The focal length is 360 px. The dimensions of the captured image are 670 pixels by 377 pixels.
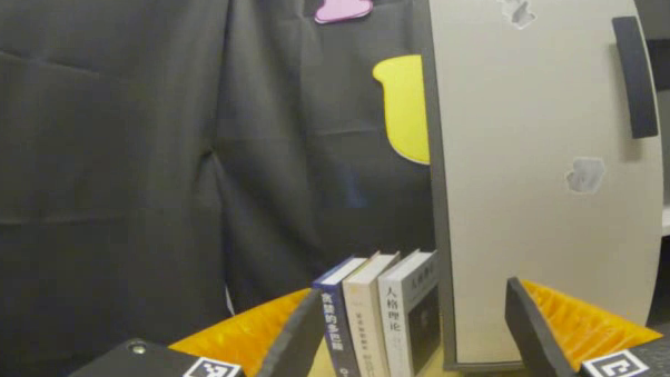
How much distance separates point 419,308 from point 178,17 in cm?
105.0

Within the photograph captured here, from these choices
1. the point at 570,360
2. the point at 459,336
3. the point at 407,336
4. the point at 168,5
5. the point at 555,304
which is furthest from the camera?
the point at 168,5

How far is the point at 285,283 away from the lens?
1.117 metres

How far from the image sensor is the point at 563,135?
0.333 metres

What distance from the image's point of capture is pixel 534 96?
13.31 inches

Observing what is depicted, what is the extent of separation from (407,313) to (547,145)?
1.179 feet

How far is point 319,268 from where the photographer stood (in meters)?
1.115

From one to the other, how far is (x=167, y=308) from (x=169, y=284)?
8.3cm

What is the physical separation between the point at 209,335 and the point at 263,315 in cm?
2.8

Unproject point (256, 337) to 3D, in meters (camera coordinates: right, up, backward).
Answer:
(-0.031, -0.062, -0.118)

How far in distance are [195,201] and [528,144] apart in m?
0.903

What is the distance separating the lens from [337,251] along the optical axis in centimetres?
108.3

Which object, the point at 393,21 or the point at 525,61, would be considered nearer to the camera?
the point at 525,61

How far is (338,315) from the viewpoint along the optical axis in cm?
55.3

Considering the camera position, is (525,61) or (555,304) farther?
(525,61)

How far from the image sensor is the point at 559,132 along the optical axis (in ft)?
1.097

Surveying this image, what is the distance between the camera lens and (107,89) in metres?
0.724

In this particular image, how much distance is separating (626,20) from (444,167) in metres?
0.287

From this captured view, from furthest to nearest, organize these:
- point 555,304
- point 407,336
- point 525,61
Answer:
1. point 407,336
2. point 525,61
3. point 555,304

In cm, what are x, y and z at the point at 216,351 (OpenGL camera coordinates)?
(-4.2, -6.4, -10.4)

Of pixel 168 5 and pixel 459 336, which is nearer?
pixel 459 336

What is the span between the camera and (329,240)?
1.083 metres

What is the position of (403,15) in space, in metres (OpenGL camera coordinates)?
(0.188, 0.576, -0.915)
